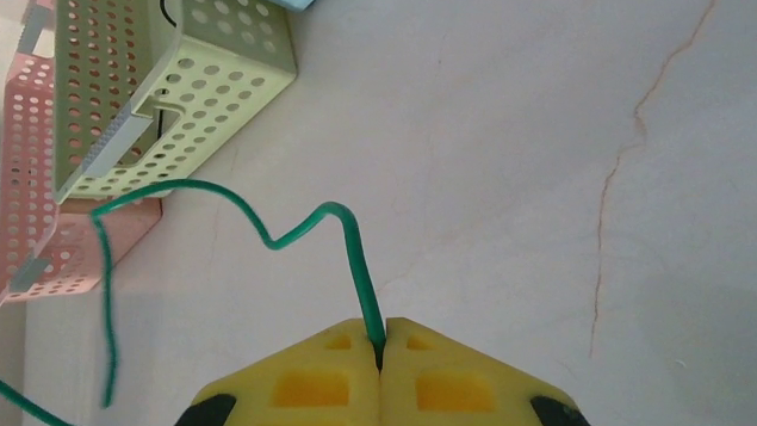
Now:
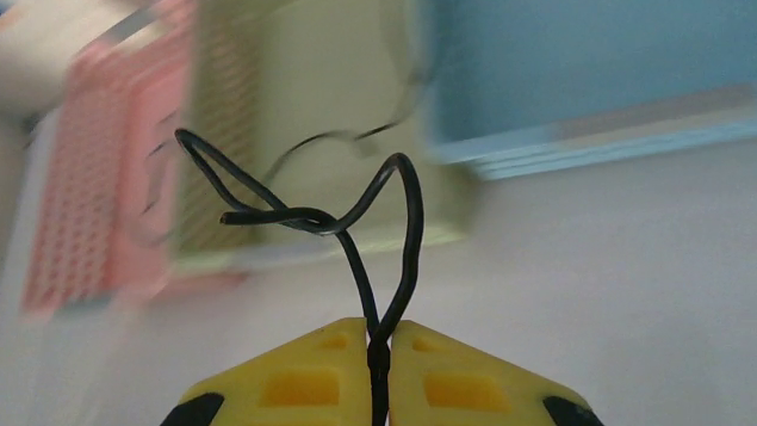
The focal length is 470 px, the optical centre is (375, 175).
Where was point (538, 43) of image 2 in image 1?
out of view
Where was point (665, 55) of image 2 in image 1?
out of view
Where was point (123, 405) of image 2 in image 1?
[106, 370]
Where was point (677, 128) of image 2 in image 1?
out of view
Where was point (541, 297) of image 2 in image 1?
[359, 98]
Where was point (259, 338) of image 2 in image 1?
[177, 260]
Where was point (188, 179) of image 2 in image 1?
[66, 125]
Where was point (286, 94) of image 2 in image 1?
[164, 36]
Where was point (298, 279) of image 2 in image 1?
[194, 191]
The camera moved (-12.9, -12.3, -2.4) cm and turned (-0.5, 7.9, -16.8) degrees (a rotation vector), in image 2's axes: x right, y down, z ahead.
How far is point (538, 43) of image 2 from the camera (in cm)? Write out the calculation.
Match in image 1: out of view, so can't triangulate
Estimated depth ≈ 32.0 cm
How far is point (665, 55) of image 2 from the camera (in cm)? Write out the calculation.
Match in image 1: out of view, so can't triangulate
Estimated depth ≈ 27.7 cm
